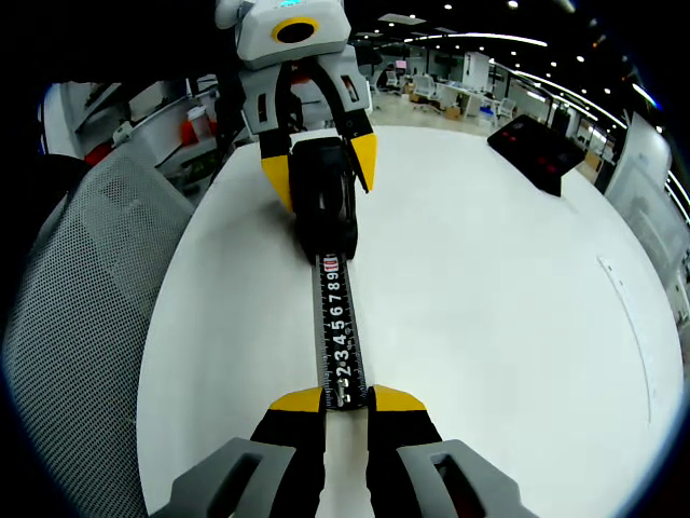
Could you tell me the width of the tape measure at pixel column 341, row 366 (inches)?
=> 1.0 inches.
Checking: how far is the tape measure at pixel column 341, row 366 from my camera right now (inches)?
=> 4.8 inches.
